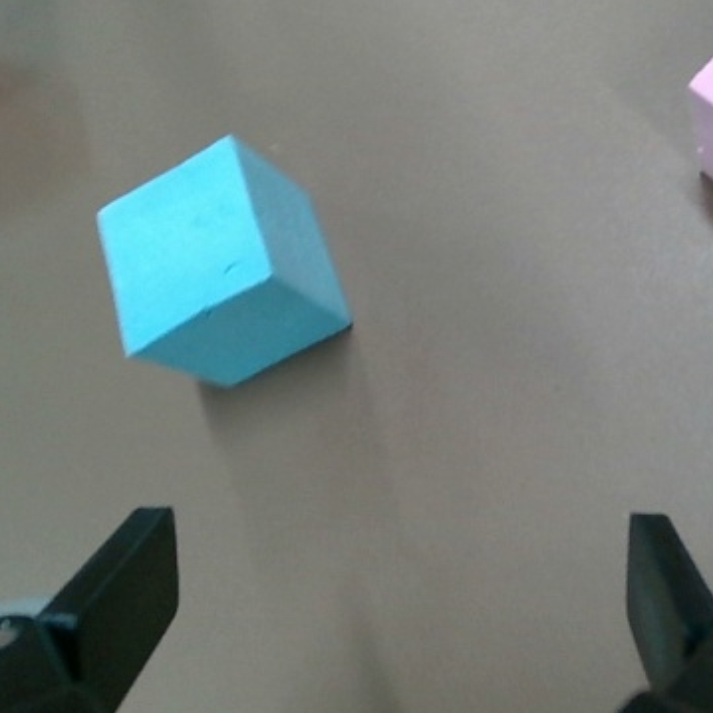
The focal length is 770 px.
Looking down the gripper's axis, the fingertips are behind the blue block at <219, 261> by 10.1 cm.
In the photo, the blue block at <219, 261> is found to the left of the gripper.
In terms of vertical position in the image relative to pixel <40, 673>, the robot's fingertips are further up.
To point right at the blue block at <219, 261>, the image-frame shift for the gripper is up.
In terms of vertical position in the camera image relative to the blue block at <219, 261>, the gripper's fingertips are further down.
